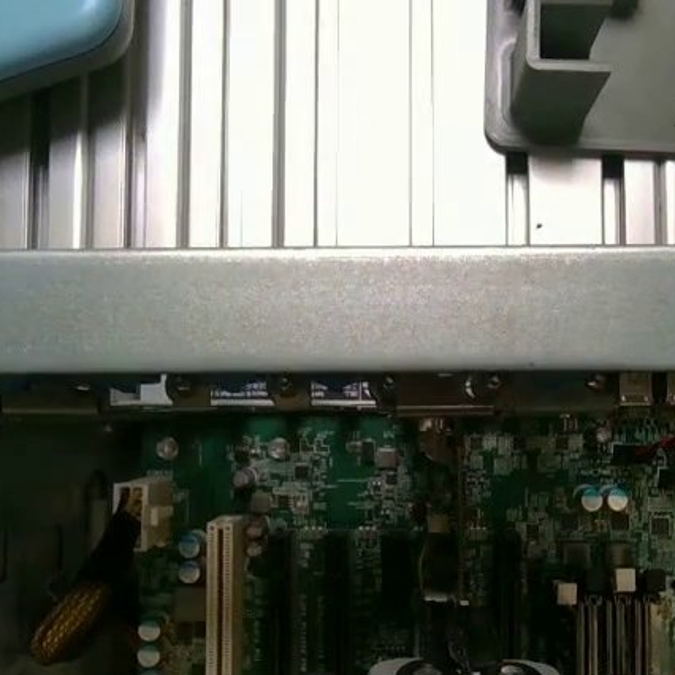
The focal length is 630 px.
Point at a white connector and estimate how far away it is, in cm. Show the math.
Pixel: (144, 498)
Edge pixels: (141, 478), (146, 548)
Size in the image = √((146 - 141)² + (548 - 478)²) = 70 px
Real size ≈ 2.4 cm
Depth = focal length · real size / size in the image = 630 · 2.4 / 70 = 21.6 cm
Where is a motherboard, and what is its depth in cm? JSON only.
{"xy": [317, 542], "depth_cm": 23.1}
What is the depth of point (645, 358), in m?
0.08
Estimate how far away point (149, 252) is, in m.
0.08
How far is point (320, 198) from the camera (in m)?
0.26
